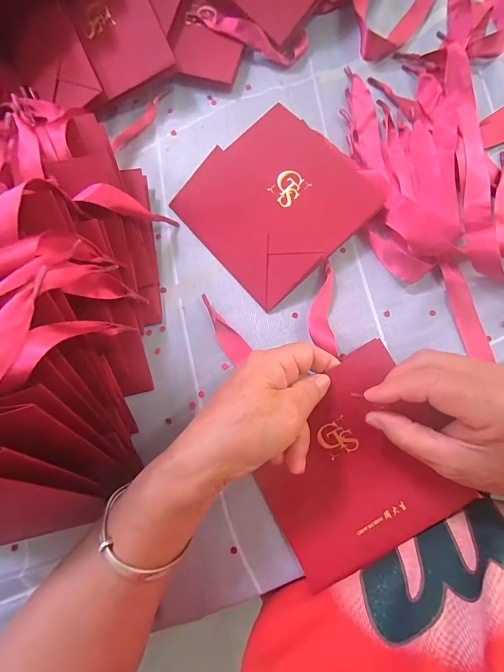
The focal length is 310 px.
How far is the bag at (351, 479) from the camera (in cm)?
24.4
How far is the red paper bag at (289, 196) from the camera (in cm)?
28.1
